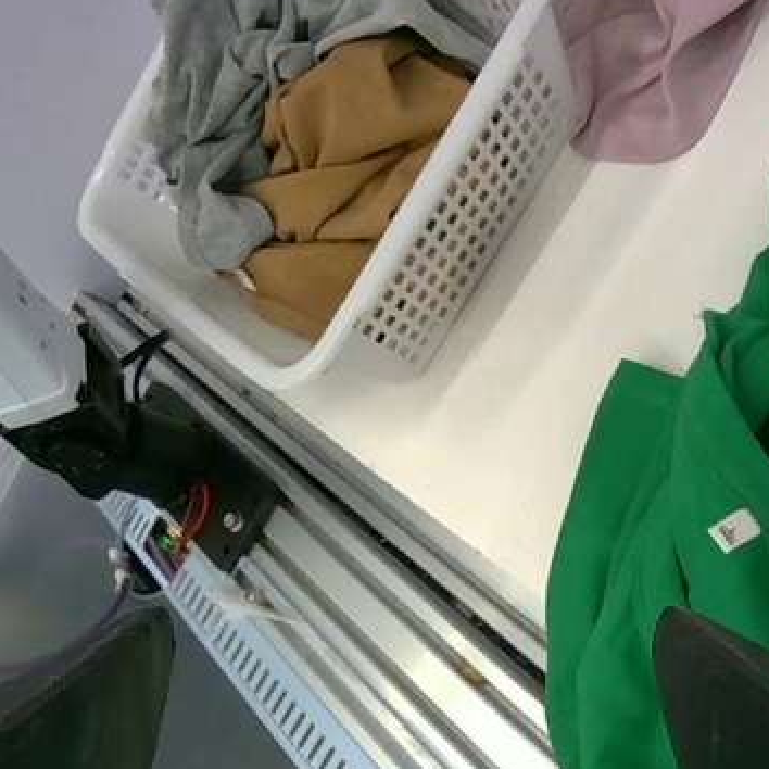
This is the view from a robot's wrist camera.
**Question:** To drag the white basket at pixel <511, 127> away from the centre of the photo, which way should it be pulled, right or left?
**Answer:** right

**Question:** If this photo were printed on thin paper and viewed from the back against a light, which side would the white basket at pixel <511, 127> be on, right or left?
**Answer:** left

